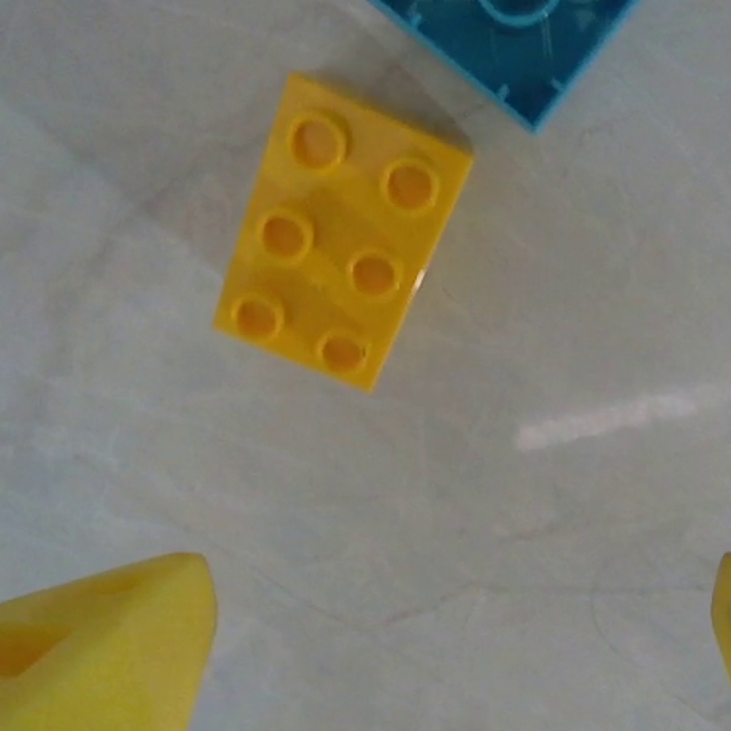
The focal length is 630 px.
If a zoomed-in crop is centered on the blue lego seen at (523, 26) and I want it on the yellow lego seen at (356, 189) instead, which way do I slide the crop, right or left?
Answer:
Left
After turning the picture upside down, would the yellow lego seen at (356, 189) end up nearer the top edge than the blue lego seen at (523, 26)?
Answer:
Yes
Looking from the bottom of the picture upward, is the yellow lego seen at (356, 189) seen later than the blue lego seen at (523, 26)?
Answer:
No
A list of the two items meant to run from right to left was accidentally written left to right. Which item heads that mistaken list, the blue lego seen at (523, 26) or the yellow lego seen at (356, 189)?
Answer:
The yellow lego
